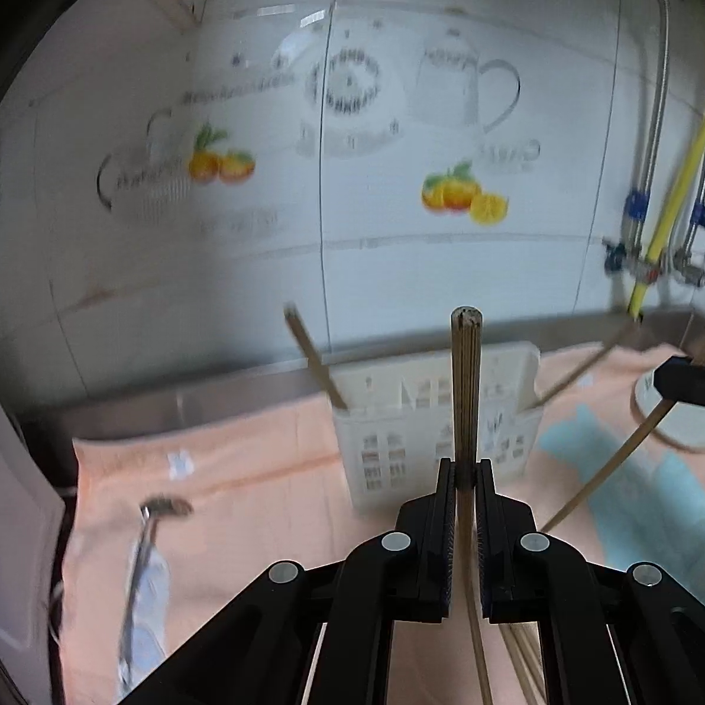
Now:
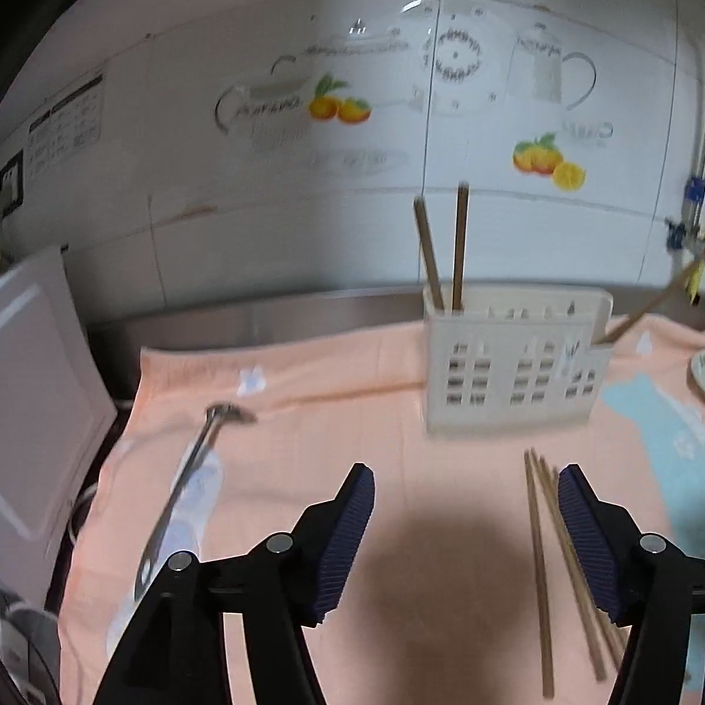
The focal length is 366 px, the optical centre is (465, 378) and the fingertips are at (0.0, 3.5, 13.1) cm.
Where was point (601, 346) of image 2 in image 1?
[529, 411]
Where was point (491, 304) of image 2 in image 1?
[403, 380]
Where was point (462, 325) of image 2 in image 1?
[367, 423]
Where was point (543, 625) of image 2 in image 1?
[485, 698]
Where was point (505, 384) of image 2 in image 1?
[425, 466]
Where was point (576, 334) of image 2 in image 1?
[497, 409]
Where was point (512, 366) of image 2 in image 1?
[429, 450]
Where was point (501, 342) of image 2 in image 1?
[413, 430]
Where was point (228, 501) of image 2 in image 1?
[177, 601]
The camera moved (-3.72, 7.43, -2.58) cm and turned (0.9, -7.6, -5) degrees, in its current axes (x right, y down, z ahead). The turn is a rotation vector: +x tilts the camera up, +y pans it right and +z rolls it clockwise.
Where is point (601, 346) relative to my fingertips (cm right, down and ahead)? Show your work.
Match in image 1: (529, 411)
Lens distortion: small
Corrected for the turn = (529, 411) rotated by (-0.9, 7.6, 5) degrees = (577, 426)
Disparity in y = 426 - 346 = 80 px
Pixels from centre = 426 - 378 = 48 px
Depth = (focal length * move down - pixels from centre * move ahead) / disparity = (366 * 7.43 - 48 * (-2.58)) / 80 = (2719.38 - (-123.84)) / 80 = 2843.22 / 80 = 35.5 cm
Right of the camera ≈ 13.9 cm
Down from the camera ≈ -3.3 cm
Offset = (right, down, depth) - fingertips = (13.9, -3.3, 35.5) - (0.0, 3.5, 13.1) = (13.9, -6.8, 22.4) cm
Would closing now pinch that exact spot? no
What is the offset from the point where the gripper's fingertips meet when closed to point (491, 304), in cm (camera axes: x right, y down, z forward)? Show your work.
Match in image 1: (403, 380)
Lens distortion: small
Corrected for the turn = (403, 380) rotated by (-0.9, 7.6, 5) degrees = (452, 382)
Disparity in y = 382 - 304 = 78 px
Pixels from centre = 382 - 378 = 4 px
Depth = (focal length * move down - pixels from centre * move ahead) / disparity = (366 * 7.43 - 4 * (-2.58)) / 78 = (2719.38 - (-10.32)) / 78 = 2729.7 / 78 = 35.0 cm
Right of the camera = (x - centre x) * depth / focal length = (491 - 465) * 35.0 / 366 = 2.5 cm
Down from the camera = (y - centre y) * depth / focal length = (304 - 378) * 35.0 / 366 = -7.1 cm
Offset = (right, down, depth) - fingertips = (2.5, -7.1, 35.0) - (0.0, 3.5, 13.1) = (2.5, -10.6, 21.9) cm
Would closing now pinch that exact spot? no
